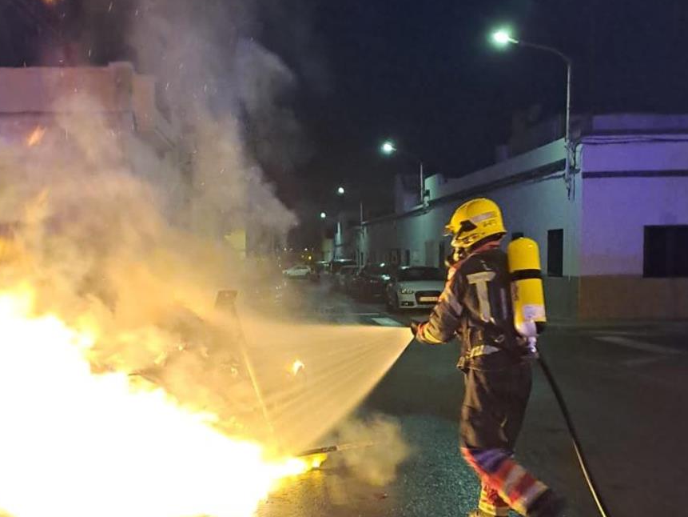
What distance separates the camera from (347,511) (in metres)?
4.35

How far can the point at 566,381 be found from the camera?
29.1ft

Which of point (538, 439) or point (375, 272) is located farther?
point (375, 272)

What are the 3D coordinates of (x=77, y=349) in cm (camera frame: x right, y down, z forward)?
(-220, 75, 574)

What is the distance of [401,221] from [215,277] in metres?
26.0

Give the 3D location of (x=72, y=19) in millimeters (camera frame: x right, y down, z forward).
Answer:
(-4359, -3827, 11202)

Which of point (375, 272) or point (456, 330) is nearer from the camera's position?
point (456, 330)

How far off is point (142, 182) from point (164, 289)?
1.26 metres

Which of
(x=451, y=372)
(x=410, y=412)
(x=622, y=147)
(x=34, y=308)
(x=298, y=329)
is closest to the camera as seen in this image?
(x=34, y=308)

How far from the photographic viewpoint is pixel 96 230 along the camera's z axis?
23.4 ft

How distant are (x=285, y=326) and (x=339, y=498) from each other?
291 inches

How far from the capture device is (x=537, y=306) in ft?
12.7

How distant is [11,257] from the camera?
6.61 meters

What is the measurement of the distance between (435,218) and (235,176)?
66.9 feet

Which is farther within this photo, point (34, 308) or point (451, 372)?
point (451, 372)

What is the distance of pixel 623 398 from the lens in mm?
7899

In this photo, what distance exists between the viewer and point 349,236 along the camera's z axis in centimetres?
4195

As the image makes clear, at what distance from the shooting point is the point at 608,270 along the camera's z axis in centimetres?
1676

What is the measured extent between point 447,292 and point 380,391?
4.30 meters

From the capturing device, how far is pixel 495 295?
13.1 ft

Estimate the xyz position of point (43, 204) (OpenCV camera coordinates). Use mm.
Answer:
(-3109, -558, 7189)

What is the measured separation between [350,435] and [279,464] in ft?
3.83

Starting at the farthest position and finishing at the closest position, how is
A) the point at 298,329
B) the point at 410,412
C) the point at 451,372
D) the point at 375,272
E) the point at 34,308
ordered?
the point at 375,272 > the point at 298,329 > the point at 451,372 > the point at 410,412 > the point at 34,308
